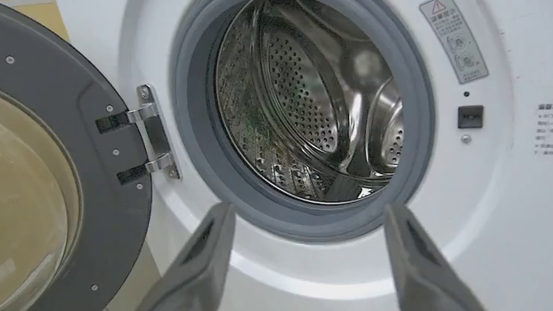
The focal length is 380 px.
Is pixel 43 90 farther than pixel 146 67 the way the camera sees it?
No

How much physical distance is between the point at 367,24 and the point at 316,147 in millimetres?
501

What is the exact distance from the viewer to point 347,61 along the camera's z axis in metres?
0.781

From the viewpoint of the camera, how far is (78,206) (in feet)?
1.617

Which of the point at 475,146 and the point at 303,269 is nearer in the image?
the point at 475,146

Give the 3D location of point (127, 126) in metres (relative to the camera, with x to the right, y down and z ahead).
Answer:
(-0.197, -0.038, 0.520)

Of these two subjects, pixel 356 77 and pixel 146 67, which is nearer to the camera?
pixel 146 67

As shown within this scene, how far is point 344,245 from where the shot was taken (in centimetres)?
48.3

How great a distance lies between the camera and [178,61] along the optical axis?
0.495 metres

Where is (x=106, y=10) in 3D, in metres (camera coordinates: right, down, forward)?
(-0.210, -0.180, 0.500)

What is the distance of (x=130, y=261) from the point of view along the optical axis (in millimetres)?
550

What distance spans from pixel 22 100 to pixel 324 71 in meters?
0.534

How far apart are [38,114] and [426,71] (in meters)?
0.432

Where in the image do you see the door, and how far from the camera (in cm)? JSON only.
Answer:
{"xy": [105, 172], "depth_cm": 51.0}

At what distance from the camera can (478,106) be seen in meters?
0.343

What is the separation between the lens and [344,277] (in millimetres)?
500

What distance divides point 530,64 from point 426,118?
0.331ft

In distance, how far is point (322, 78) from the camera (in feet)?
2.631
